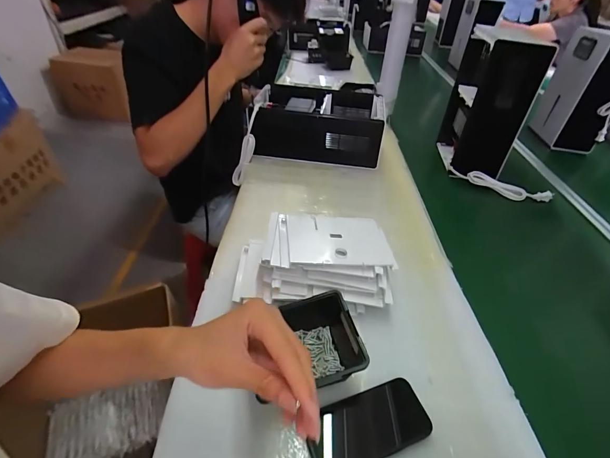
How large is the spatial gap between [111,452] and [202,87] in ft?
3.234

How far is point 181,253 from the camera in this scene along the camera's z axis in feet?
6.934

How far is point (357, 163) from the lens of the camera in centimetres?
87.4

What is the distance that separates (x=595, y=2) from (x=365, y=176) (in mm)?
2202

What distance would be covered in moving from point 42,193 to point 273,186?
1693 mm

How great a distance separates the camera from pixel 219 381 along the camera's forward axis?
27.1 centimetres

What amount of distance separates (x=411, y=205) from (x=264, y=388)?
24.40 inches

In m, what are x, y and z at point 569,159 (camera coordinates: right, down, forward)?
(0.943, -0.249, 1.128)

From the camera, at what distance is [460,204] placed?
0.979 meters

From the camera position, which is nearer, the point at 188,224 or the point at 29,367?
the point at 29,367

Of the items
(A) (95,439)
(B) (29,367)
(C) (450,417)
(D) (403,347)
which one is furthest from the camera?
(A) (95,439)

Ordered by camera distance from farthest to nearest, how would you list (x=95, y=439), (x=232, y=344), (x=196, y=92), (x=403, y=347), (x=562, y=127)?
(x=562, y=127) > (x=95, y=439) > (x=196, y=92) > (x=403, y=347) > (x=232, y=344)

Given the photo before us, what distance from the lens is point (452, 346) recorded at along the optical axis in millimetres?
500

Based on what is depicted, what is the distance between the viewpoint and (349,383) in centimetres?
44.7

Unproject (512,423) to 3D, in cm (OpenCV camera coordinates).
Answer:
(25.8, 24.1, 40.9)

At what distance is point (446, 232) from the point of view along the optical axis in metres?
1.025

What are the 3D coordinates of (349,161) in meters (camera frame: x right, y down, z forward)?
(0.118, -0.180, 0.872)

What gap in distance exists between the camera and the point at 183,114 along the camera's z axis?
700 mm

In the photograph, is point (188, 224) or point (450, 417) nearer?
point (450, 417)

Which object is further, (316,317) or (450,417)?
(316,317)

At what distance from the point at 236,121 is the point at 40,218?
4.481ft

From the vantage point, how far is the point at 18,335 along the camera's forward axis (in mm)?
308

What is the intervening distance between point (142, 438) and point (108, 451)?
8.2 centimetres
